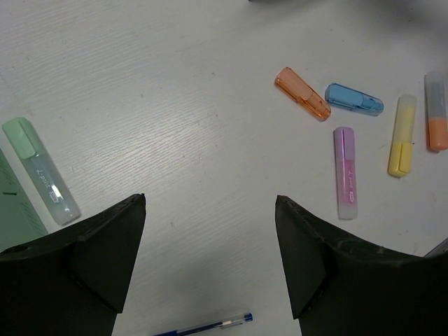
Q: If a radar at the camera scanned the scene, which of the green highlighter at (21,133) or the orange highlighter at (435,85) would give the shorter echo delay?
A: the green highlighter
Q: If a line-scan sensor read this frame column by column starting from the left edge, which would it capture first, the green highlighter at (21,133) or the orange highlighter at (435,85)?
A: the green highlighter
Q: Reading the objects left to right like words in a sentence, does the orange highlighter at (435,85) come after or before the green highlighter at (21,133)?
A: after
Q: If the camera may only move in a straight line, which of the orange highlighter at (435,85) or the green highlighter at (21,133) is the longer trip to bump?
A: the orange highlighter
